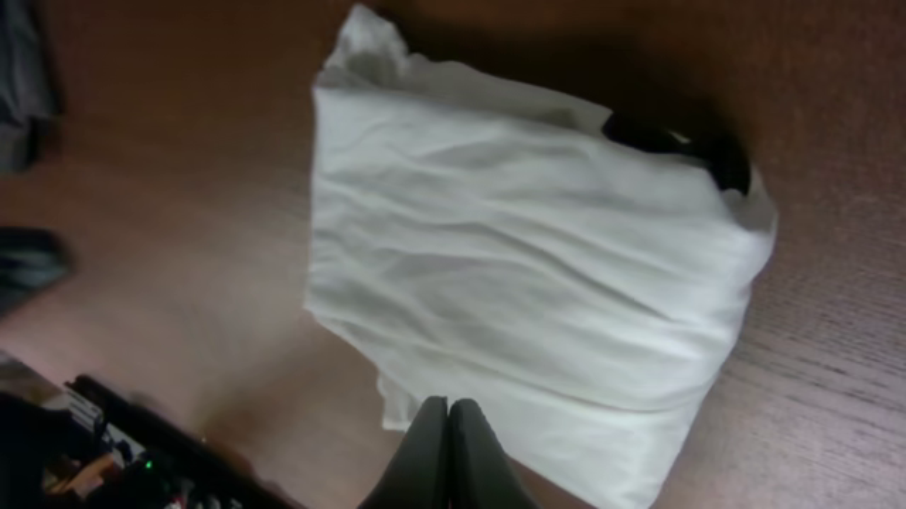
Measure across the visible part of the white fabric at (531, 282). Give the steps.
Real size: about 21.5 cm
Endpoints: (312, 191), (722, 362)
Size in pixels = sqrt((722 - 312)^2 + (362 - 191)^2) = 444 px
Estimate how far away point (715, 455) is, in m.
0.234
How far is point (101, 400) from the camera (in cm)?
56.7
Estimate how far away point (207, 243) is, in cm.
37.4
